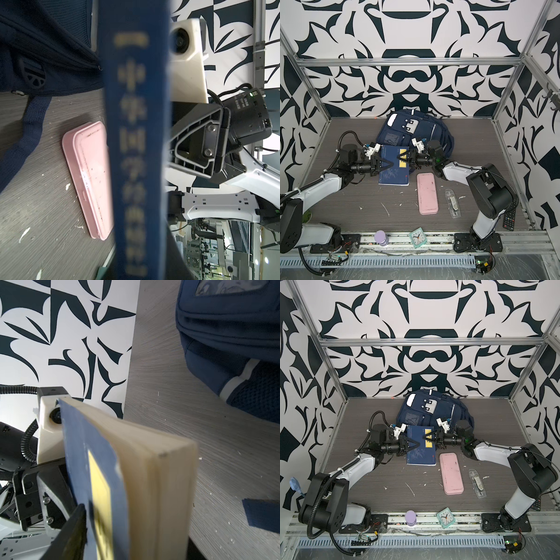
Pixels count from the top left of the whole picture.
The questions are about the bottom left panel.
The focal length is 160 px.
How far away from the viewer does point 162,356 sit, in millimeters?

Approximately 385 millimeters

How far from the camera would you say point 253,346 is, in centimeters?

Approximately 14.4 centimeters

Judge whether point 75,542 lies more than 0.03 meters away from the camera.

Yes

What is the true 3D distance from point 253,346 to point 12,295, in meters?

Approximately 0.681 meters

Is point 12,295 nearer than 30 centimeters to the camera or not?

No

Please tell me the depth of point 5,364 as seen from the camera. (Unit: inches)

Approximately 19.7 inches

